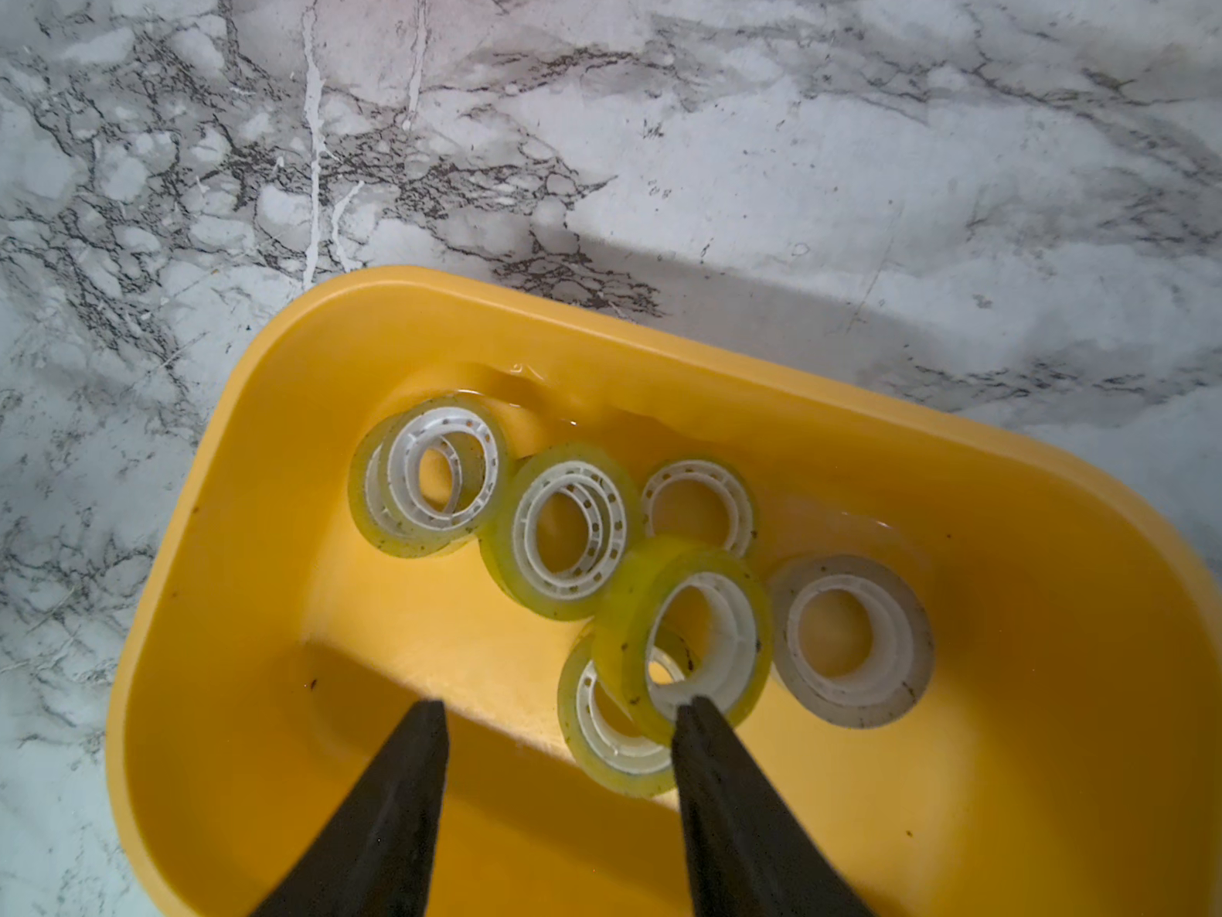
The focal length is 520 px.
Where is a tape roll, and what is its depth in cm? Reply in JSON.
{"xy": [668, 564], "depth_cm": 14.6}
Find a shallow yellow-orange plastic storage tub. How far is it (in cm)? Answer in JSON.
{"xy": [1050, 792], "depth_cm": 13.4}
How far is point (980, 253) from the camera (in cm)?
19.0
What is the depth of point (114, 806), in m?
0.13
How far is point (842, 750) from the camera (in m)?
0.17
